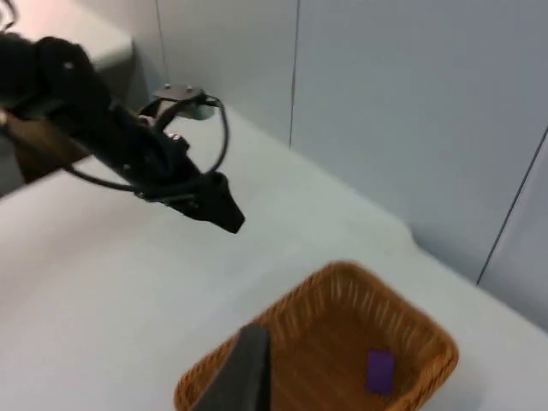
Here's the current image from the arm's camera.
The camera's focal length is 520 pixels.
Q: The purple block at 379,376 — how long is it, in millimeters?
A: 49 millimeters.
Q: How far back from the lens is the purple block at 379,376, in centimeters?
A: 63.0 centimeters.
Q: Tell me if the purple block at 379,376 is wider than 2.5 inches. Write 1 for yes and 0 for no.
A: 0
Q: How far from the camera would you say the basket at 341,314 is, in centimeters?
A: 72.5 centimeters.
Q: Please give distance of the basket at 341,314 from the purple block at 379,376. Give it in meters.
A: 0.116 meters.
